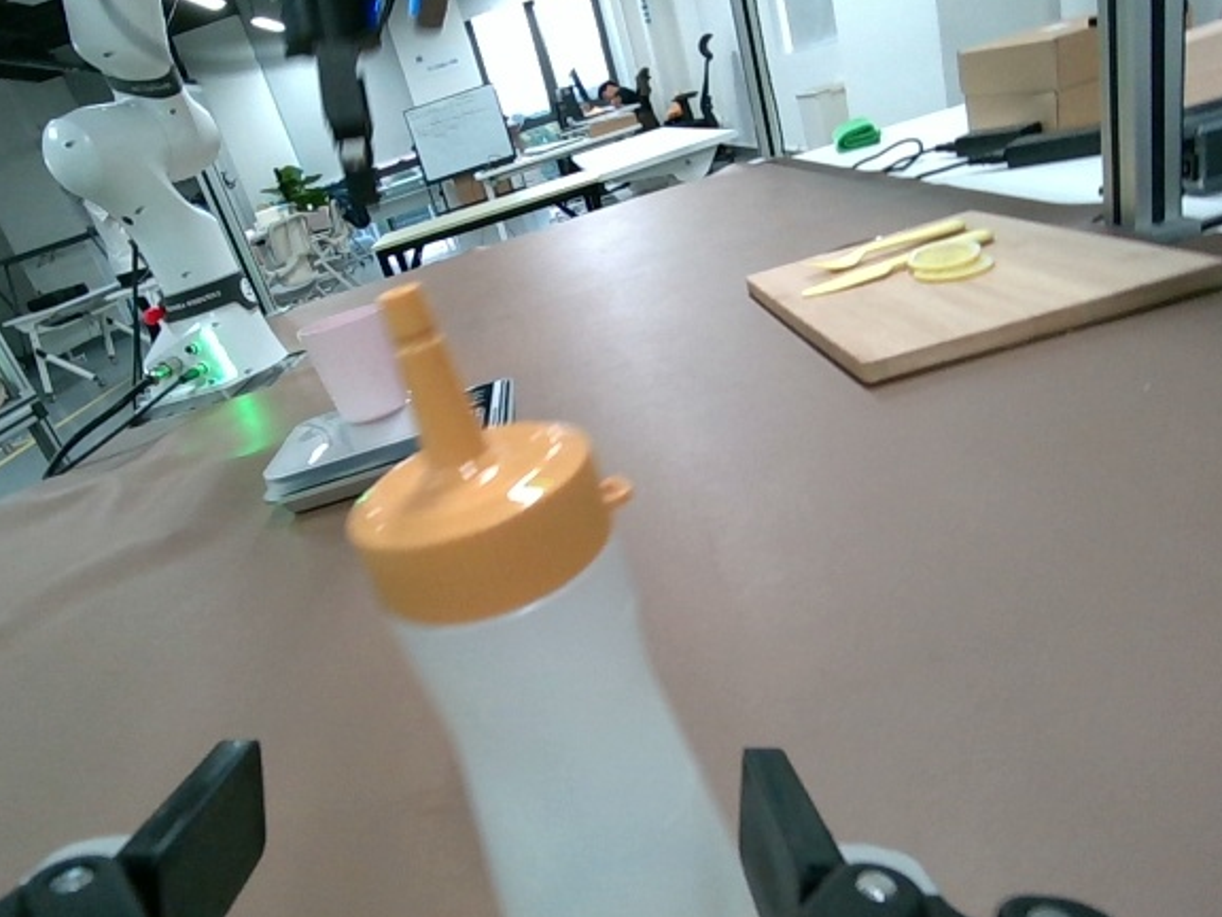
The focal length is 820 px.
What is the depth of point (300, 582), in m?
0.521
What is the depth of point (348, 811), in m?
0.320
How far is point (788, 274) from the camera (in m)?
0.798
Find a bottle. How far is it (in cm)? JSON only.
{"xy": [484, 540], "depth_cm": 14.8}
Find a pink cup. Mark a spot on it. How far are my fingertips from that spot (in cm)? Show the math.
Where the fingertips would meet: pixel (509, 763), depth: about 16.4 cm
Pink cup: pixel (348, 344), depth: about 63.9 cm
Forward = object depth - fingertip depth = 63.9 - 16.4 = 47.5 cm
Right of the fingertips: about -15.6 cm
Down from the fingertips: about -15.3 cm
Total distance = sqrt(forward^2 + right^2 + down^2) = sqrt(47.5^2 + (-15.6)^2 + (-15.3)^2) = 52.3 cm
